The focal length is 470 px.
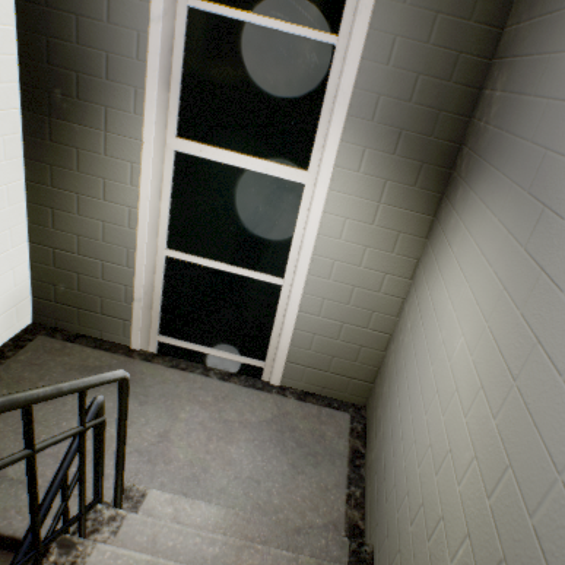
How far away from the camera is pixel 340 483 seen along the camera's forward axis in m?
3.18

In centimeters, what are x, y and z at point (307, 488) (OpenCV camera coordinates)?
(18, 141, 310)

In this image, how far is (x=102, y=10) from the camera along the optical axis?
3.13 m

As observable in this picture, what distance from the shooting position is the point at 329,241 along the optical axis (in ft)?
11.4

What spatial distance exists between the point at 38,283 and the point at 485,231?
3.54m

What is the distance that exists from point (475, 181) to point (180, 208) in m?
2.22

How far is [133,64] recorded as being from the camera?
3.22 meters

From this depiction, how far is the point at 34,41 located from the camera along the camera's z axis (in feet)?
10.7

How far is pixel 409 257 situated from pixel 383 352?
84cm

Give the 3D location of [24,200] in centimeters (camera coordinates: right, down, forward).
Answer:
(-195, -61, 373)

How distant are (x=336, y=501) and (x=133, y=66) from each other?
10.4ft

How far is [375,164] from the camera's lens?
3.20 meters

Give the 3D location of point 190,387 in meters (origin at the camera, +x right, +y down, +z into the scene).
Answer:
(-0.74, 0.86, 3.80)

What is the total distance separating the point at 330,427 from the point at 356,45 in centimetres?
272

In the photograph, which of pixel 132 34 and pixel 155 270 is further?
pixel 155 270

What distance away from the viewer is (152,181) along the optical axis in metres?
3.53

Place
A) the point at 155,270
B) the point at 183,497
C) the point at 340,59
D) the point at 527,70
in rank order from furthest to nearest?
the point at 155,270 → the point at 340,59 → the point at 183,497 → the point at 527,70

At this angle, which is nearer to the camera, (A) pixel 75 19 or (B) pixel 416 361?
(B) pixel 416 361

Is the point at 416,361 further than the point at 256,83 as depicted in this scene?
No

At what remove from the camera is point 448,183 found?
3.13m

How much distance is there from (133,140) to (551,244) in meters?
2.86

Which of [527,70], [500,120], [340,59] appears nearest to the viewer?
[527,70]

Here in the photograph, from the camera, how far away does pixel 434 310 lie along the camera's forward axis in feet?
8.70
